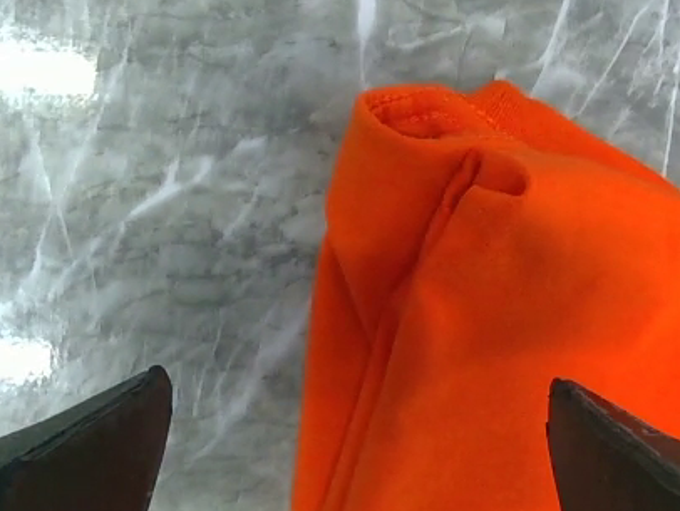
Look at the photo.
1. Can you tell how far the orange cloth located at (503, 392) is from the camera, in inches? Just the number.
7.5
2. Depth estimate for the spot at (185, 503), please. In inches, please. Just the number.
8.1
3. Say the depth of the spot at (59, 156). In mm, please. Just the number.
176
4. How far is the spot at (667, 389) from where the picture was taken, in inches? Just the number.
8.1
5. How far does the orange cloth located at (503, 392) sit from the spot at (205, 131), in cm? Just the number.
11.3
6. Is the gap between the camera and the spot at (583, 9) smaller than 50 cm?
Yes
